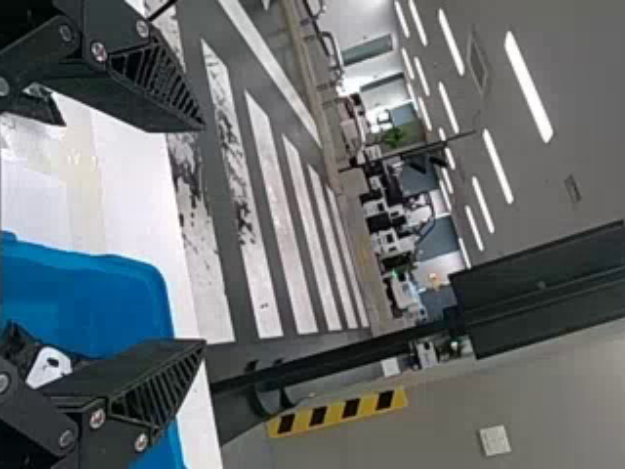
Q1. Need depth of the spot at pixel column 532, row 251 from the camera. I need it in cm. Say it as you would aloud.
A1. One hundred fifty-eight centimetres.

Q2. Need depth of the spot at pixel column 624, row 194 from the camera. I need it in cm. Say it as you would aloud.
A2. Three hundred seven centimetres.

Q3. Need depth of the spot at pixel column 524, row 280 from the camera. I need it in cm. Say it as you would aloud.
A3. One hundred fifty centimetres.

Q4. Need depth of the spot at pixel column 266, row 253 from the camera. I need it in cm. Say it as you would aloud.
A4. Three hundred twenty-one centimetres.

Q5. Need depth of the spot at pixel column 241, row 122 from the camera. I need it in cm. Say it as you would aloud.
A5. Three hundred fifty-five centimetres.

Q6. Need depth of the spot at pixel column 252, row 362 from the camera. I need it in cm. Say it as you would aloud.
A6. Two hundred forty-nine centimetres.

